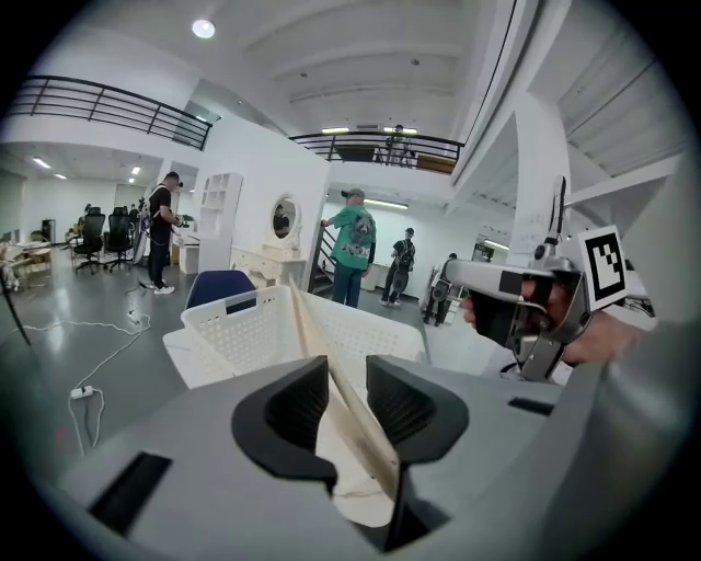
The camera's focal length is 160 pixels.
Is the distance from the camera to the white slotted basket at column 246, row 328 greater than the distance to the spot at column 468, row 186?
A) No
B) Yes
A
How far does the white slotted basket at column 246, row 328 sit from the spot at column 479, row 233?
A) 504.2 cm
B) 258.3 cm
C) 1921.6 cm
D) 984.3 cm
A
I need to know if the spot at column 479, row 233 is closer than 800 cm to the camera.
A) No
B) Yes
B
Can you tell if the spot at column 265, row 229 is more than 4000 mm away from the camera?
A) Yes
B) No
B
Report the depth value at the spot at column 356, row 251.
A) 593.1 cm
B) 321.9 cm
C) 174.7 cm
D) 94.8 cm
C
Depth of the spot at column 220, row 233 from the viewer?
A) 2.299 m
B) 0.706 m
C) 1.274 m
A
